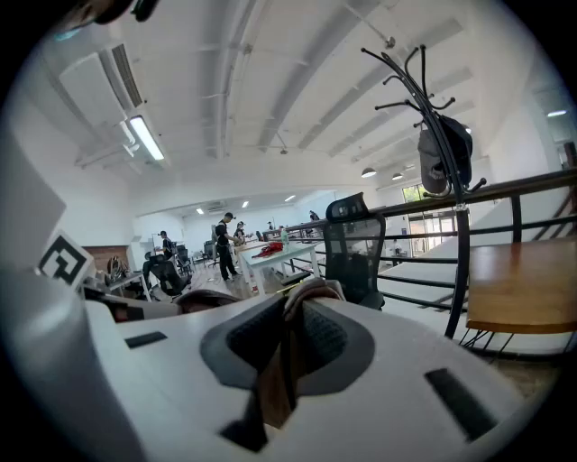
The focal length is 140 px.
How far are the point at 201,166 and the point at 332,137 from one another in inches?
161.60

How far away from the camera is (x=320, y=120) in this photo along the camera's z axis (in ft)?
10.20

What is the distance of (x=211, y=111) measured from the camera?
1.95m

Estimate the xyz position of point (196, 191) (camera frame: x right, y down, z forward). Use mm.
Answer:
(-2551, -971, 3235)

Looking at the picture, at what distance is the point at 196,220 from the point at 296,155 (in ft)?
15.07

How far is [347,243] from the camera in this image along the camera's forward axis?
88.9 cm

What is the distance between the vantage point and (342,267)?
0.90 m

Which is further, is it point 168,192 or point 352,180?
point 352,180

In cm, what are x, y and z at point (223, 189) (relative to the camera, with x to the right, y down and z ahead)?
(-188.8, -105.1, 353.4)

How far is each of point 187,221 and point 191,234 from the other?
536 millimetres

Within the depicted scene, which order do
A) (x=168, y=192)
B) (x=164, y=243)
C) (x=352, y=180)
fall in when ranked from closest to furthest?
(x=168, y=192) < (x=164, y=243) < (x=352, y=180)

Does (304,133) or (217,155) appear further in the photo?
(304,133)

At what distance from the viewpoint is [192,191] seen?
318.6 centimetres

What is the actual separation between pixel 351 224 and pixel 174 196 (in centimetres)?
420.4

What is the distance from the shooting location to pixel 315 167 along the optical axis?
468.9cm

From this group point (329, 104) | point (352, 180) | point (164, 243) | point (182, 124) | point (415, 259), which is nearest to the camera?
point (415, 259)

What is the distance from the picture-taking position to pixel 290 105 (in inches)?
88.56

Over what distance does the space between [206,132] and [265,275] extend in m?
3.63

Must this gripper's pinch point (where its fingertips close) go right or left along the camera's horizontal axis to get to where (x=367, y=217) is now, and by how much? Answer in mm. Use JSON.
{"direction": "right", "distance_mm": 480}

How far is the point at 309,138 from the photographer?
148.90 inches

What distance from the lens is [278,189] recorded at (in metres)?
4.19

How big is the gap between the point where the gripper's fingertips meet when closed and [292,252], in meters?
1.36

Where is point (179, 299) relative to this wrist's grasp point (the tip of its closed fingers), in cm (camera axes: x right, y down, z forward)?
(-14.9, 4.9, 4.1)

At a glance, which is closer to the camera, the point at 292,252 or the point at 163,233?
the point at 292,252

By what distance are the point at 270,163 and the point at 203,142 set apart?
205.6cm

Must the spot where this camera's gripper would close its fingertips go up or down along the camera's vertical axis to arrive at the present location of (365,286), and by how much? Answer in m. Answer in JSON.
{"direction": "down", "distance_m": 0.308}

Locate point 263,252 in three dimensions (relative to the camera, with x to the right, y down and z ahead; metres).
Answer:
(-0.325, 0.311, 1.642)
